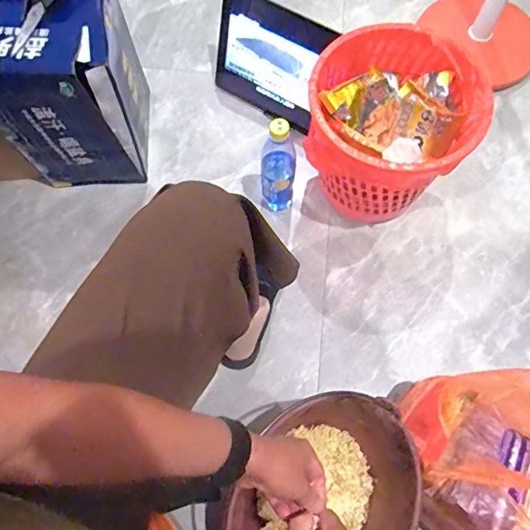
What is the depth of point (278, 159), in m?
0.793
